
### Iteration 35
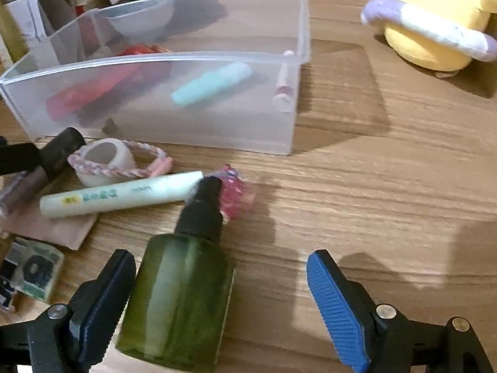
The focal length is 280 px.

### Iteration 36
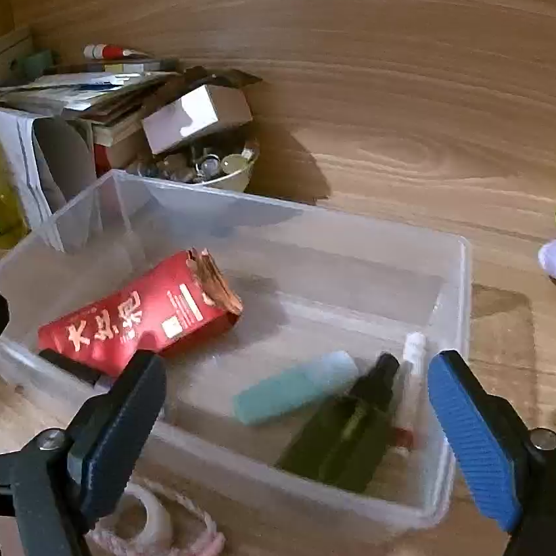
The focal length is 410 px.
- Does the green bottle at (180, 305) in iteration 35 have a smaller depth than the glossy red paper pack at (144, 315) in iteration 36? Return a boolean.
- true
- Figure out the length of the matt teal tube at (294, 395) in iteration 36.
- around 7.4 centimetres
